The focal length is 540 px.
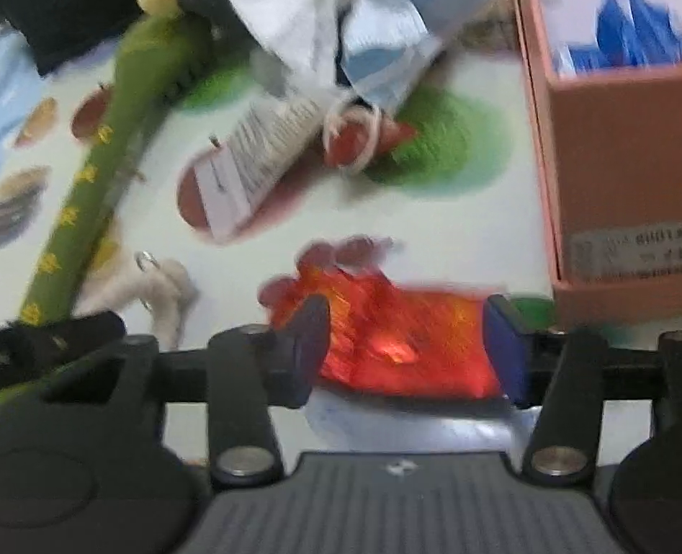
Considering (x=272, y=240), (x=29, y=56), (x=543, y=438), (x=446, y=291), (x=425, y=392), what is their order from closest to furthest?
(x=543, y=438), (x=425, y=392), (x=446, y=291), (x=272, y=240), (x=29, y=56)

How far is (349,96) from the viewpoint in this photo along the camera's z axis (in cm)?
27.6

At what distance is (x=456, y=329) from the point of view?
0.684 feet

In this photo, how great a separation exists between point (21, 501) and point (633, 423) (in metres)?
0.181

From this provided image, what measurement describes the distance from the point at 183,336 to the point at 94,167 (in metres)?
0.156

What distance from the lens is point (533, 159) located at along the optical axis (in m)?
0.264

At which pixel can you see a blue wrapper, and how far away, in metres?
(630,33), 0.181 metres

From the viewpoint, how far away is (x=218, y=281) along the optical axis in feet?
0.939

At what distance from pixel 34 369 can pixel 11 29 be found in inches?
39.09

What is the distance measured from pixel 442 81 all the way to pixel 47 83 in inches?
20.13

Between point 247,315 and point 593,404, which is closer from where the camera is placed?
point 593,404

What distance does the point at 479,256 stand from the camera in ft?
0.790

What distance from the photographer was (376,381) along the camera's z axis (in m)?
0.206

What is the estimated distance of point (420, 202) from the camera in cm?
27.2

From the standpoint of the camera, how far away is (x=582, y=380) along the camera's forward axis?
7.7 cm

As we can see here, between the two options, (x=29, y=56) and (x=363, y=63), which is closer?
(x=363, y=63)

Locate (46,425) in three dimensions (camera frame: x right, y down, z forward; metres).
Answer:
(-0.041, 0.022, 0.064)

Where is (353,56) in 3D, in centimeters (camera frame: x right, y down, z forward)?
(0.6, -11.9, 27.3)
